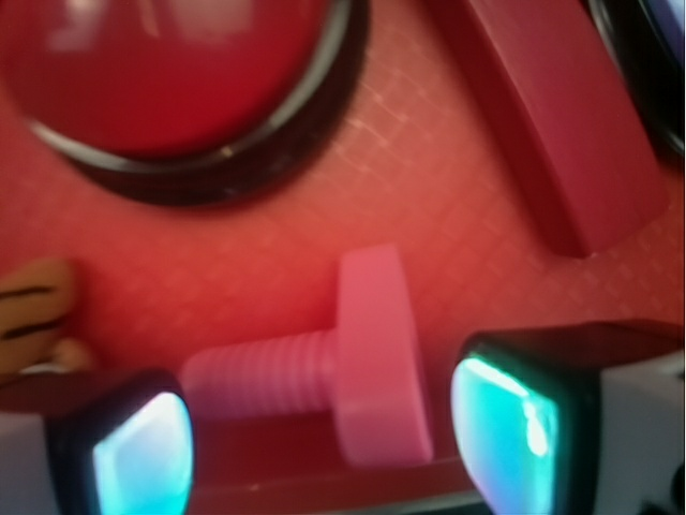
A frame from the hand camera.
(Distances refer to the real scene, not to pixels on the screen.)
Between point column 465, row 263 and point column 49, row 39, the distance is 108 mm.
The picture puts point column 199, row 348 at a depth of 97 mm.
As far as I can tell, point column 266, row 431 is 93 mm from the camera.
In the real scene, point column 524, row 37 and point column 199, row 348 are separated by 112 mm, point to point.
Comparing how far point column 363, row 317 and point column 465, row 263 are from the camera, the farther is point column 465, row 263.
